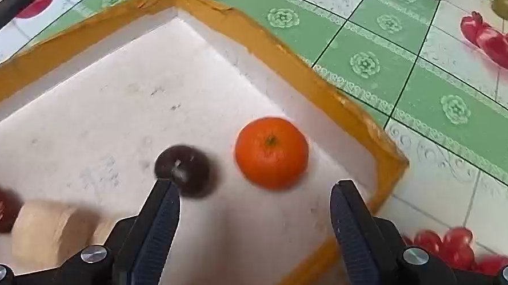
gripper aperture needed for the orange located at x=271, y=149 in cm? Answer in JSON. Answer: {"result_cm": 3.5}
Looking at this photo, what's the depth of the orange located at x=271, y=149 in cm? Answer in JSON. Answer: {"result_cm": 15.5}
How far does the pale cylindrical chunk located at x=48, y=232 lie from the point of view of this shot in cm? Answer in JSON. Answer: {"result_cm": 12.4}
